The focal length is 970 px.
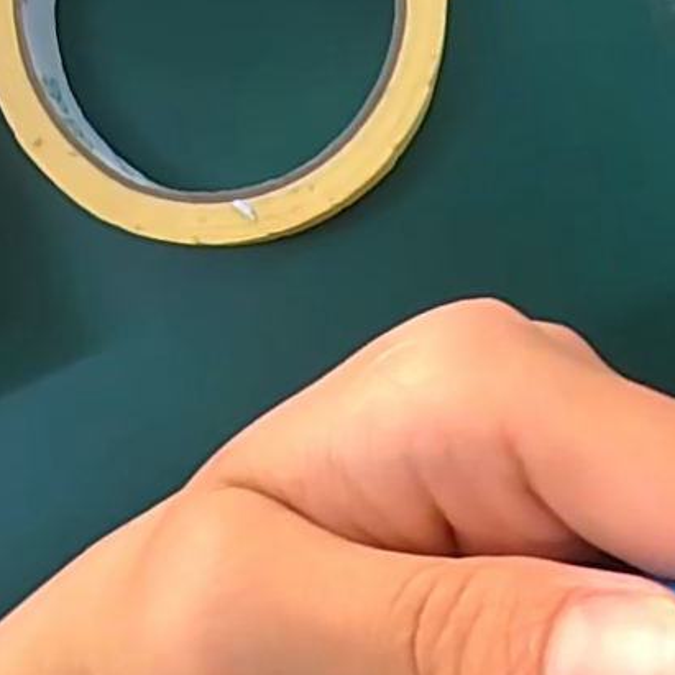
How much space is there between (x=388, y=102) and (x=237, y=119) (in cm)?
3.9

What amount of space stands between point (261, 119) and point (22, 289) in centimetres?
6.8

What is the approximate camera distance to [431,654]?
3.74 inches

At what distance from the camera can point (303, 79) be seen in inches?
8.30

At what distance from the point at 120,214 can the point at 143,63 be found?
0.038 meters

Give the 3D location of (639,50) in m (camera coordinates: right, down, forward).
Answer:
(0.063, -0.060, 0.202)

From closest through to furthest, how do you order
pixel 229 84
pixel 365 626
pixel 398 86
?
pixel 365 626 → pixel 398 86 → pixel 229 84

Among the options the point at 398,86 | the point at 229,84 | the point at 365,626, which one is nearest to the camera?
the point at 365,626

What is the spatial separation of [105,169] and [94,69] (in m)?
0.030

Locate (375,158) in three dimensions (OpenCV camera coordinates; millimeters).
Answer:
(7, -35, 191)

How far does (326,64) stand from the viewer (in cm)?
21.0

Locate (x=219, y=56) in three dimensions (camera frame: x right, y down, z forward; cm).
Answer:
(-2.6, -6.1, 21.1)

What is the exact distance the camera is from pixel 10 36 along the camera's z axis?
7.79 inches

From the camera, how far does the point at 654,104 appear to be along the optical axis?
204 mm

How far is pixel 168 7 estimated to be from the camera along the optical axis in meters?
0.210

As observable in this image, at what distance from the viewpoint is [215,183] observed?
21.4 cm

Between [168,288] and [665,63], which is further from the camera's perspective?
[168,288]

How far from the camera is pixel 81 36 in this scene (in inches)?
8.40

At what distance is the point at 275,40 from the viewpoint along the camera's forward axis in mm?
210

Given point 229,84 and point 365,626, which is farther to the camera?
point 229,84

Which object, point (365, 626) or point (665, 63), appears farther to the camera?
point (665, 63)
